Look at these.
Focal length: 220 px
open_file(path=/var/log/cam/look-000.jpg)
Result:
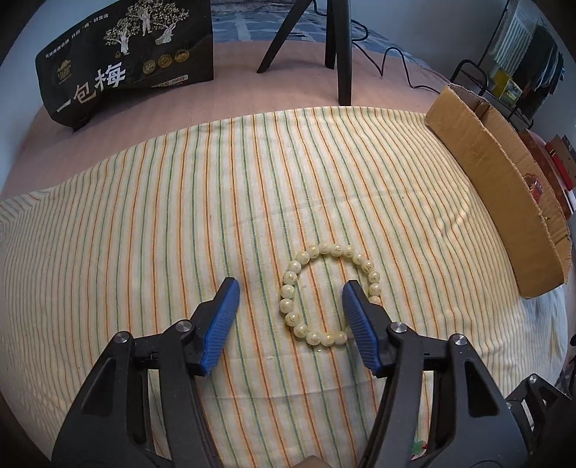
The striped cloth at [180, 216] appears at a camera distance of 0.130m.
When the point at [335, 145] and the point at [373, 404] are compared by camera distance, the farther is the point at [335, 145].
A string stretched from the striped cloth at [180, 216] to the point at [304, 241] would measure 0.080m.
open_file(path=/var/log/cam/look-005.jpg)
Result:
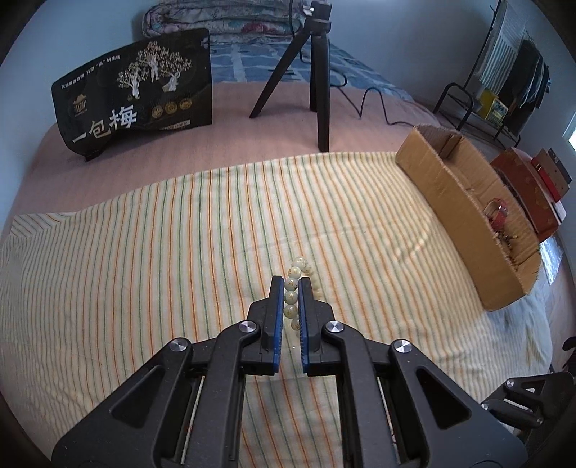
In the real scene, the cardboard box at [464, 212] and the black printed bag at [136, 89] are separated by 0.414m, point to point.
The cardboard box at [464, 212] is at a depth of 0.189m.
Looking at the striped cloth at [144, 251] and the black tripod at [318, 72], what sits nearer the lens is the striped cloth.
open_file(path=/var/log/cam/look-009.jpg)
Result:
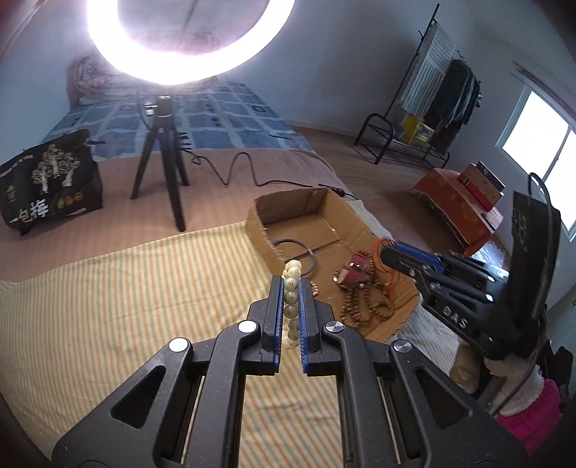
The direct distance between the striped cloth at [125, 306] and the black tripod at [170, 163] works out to 0.203m.
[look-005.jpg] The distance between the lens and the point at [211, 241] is 0.181m.
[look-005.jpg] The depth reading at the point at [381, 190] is 0.245m.
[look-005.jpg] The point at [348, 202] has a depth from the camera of 0.227m.
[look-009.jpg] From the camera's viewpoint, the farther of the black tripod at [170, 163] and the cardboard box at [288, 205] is the cardboard box.
